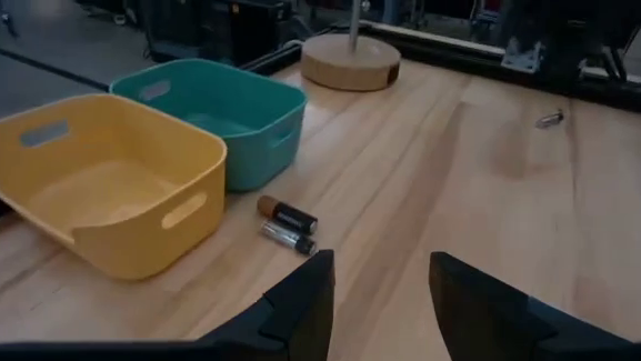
Which side of the fingers is the yellow plastic tray located at column 107, row 171 on, and how far over (centimeters)? Answer in JSON. Count right as positive.
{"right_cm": -21.3}
Would lining up on the Duracell battery located at column 274, row 210 mean heading right? Answer in JSON.
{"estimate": false}
Given the gripper's current pointing direction, how far ahead of the fingertips is the Duracell battery located at column 274, row 210 (centimeters)? Answer in JSON.
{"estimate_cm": 15.7}
Would moving the gripper 10cm in its pointing direction leave it still before the yellow plastic tray located at column 107, row 171? Answer in JSON.
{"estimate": true}
